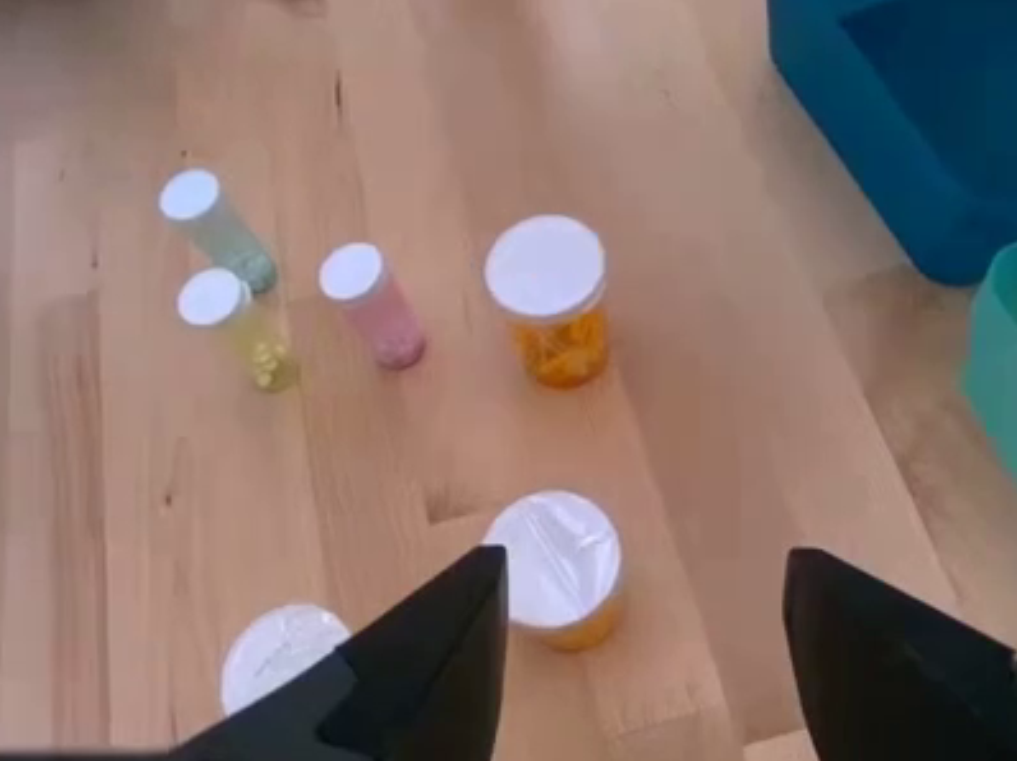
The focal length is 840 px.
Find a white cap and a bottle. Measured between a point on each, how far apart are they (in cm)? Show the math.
White cap: at (545, 259), depth ≈ 31.2 cm
Bottle: at (359, 282), depth ≈ 32.1 cm
Difference across the image ≈ 7.2 cm
Depth difference = 32.1 − 31.2 = 0.9 cm
Distance = √(difference across the image² + depth difference²) = √(7.2² + 0.9²) = 7.3 cm
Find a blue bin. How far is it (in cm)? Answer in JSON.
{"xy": [1000, 123], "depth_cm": 39.1}
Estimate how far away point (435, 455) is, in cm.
35.8
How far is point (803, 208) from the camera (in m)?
0.388
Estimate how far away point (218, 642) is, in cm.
33.6
